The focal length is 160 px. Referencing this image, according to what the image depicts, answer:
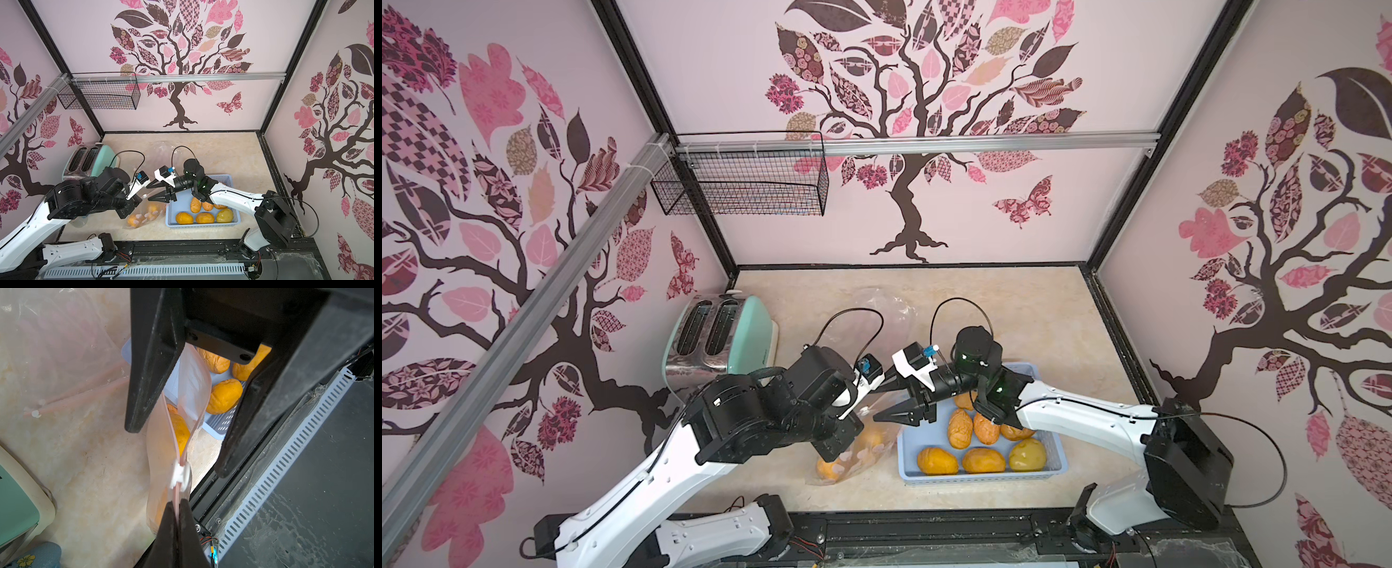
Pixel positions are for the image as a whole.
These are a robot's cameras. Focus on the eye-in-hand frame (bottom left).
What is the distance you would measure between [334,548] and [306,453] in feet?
0.66

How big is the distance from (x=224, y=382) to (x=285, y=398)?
268 mm

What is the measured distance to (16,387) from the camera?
34.4 cm

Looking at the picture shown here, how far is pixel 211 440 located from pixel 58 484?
36.7cm

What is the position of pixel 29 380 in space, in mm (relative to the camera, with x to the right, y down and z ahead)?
(-383, -107, 347)

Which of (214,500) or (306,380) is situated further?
(214,500)

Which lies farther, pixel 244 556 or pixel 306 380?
pixel 244 556

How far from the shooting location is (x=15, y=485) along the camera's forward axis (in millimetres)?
295

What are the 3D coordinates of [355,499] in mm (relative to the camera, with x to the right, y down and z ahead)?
(373, 149, 387)

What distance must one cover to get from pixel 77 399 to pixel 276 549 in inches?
21.89

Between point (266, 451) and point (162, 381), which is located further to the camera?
point (266, 451)

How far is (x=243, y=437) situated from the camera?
0.259ft

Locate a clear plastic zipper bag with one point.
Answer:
(159,443)

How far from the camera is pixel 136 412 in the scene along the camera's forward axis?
84mm

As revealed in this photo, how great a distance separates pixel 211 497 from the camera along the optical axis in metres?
0.37

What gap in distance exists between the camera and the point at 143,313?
0.07 metres

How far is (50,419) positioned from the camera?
1.141 ft

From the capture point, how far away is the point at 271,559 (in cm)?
36.7
